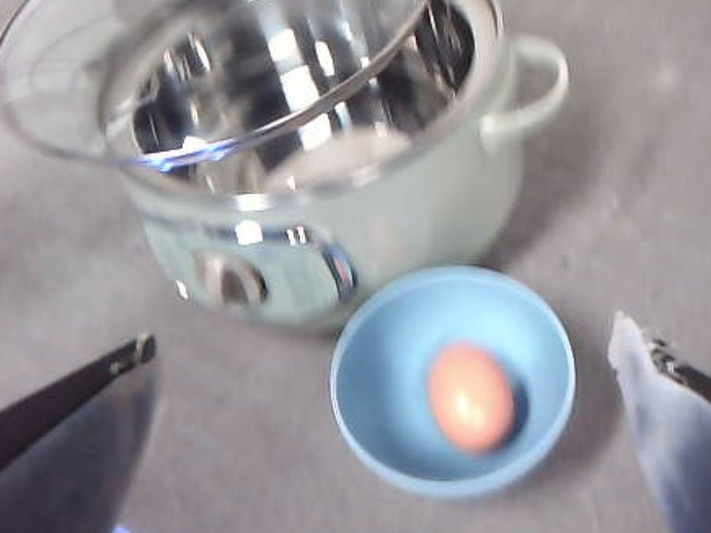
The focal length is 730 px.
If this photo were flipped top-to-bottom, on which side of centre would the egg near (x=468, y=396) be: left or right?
Right.
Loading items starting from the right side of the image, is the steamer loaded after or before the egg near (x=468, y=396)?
After.
